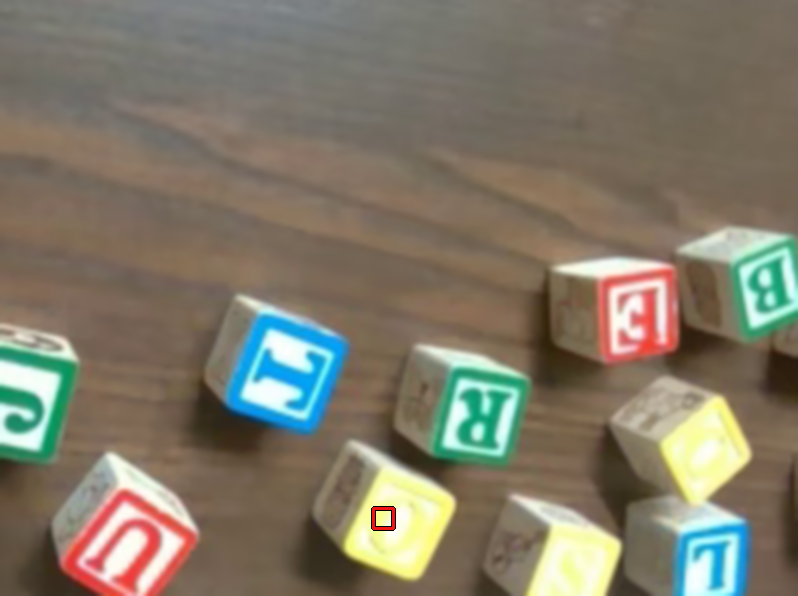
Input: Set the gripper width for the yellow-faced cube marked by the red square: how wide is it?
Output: Around 4.0 cm.
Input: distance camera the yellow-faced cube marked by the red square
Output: Around 30.8 cm.
